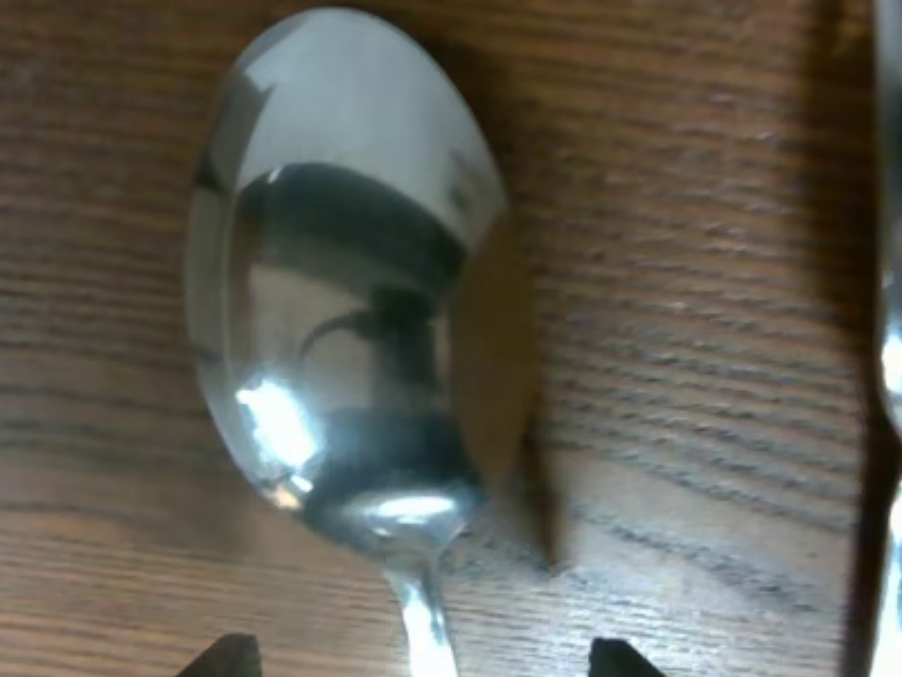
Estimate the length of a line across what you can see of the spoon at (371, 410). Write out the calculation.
Real span ~ 4.0 cm
Endpoints: (210, 410), (526, 410)
Span in pixels = 526 - 210 = 316 px
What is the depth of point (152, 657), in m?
0.115
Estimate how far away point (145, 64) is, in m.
0.089
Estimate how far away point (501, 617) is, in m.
0.112
